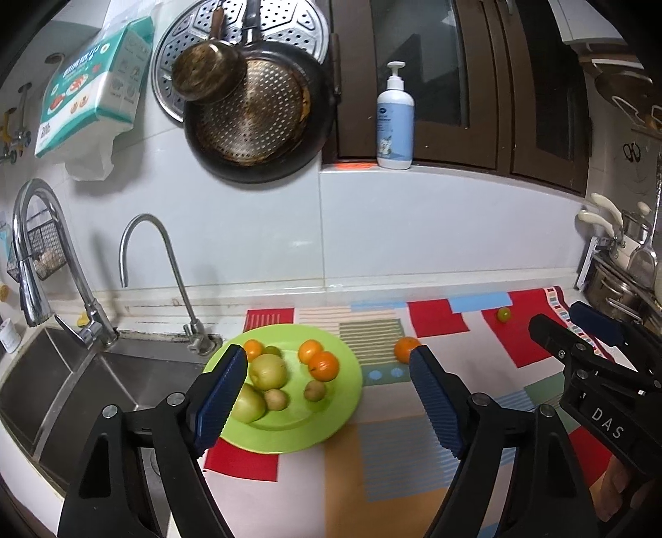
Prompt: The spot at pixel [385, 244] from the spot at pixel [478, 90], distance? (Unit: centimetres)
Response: Around 38.4 cm.

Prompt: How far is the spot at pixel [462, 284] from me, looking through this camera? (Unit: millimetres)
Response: Close to 450 mm.

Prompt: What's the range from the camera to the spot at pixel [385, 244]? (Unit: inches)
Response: About 16.7 in from the camera.

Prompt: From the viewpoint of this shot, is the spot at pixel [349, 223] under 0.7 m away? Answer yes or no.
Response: yes

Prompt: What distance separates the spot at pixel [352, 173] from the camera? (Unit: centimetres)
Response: Depth: 36.1 cm.

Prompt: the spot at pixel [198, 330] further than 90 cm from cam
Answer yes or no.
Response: no

